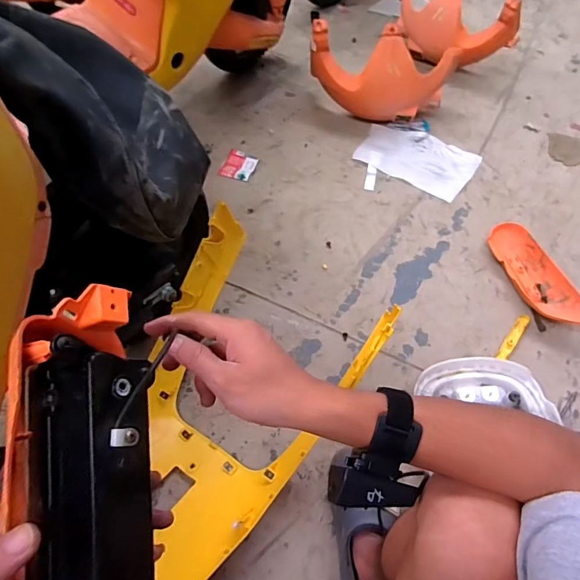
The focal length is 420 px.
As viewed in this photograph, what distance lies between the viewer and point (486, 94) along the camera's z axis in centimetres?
143.5

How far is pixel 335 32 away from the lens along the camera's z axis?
1663 millimetres

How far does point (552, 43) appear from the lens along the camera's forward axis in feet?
5.315

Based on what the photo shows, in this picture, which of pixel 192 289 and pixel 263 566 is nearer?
pixel 263 566

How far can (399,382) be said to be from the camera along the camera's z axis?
81.8cm

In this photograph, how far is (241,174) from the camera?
1.186 m

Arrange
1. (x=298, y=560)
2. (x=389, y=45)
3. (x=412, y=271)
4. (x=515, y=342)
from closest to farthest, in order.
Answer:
1. (x=298, y=560)
2. (x=515, y=342)
3. (x=412, y=271)
4. (x=389, y=45)

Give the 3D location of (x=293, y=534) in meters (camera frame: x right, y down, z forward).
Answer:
(0.007, 0.407, 0.665)

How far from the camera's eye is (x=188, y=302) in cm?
77.3

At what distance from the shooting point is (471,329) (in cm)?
89.4

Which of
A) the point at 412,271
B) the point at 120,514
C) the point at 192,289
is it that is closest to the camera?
the point at 120,514

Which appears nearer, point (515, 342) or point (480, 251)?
point (515, 342)

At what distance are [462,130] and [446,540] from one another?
4.282ft

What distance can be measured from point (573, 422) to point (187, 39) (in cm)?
120.8

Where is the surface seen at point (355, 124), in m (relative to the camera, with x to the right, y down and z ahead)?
(0.206, -0.489, 1.324)

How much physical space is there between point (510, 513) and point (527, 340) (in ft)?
2.258

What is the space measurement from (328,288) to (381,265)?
0.478ft

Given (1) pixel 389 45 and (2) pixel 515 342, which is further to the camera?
(1) pixel 389 45

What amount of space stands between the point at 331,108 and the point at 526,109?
641mm

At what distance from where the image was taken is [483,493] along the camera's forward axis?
0.982 feet

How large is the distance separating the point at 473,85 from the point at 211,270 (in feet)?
3.999

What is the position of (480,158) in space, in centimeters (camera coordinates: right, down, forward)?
(55.9, -37.7, 122.7)

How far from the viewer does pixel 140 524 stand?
266 millimetres
